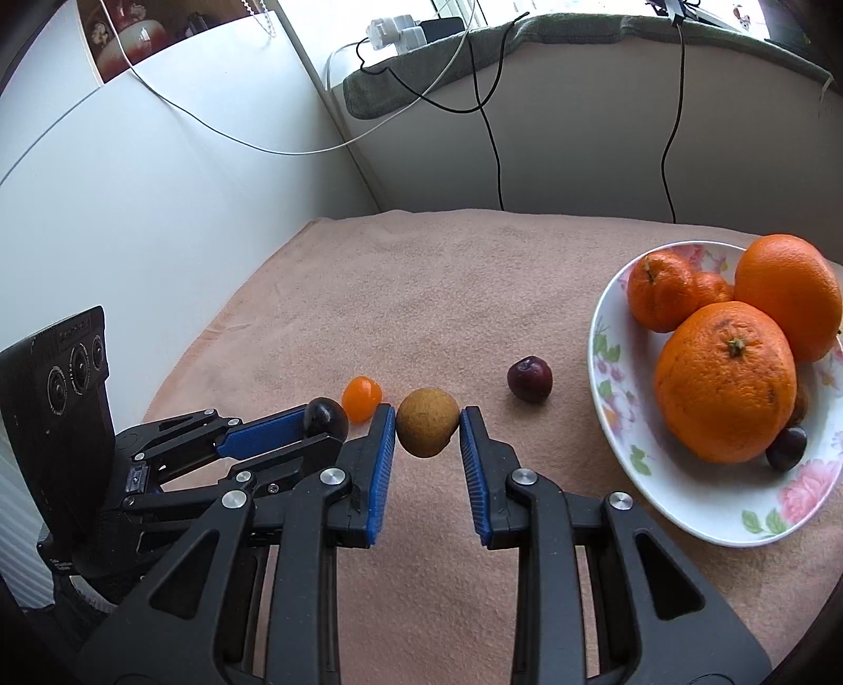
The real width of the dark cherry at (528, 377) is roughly 2 cm.
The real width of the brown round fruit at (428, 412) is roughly 2 cm.
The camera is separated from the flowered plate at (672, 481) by 9 cm.
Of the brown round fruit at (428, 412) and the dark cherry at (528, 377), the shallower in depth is the brown round fruit.
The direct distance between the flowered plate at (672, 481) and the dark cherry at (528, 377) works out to 9 cm.
